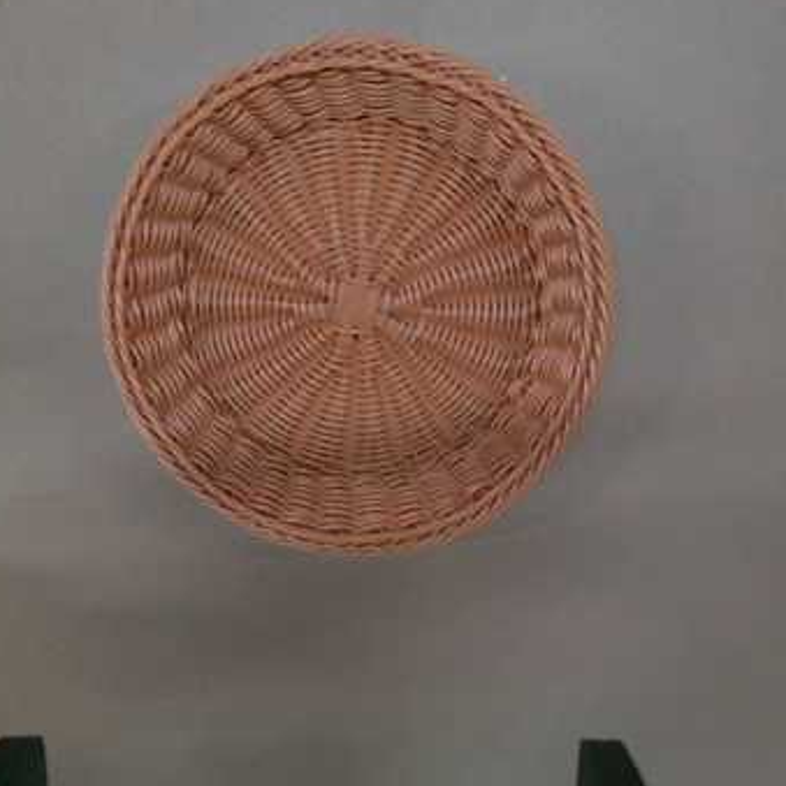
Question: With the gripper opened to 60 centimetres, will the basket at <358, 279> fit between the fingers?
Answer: yes

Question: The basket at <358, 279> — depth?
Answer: The camera is 0.557 metres from the basket at <358, 279>.

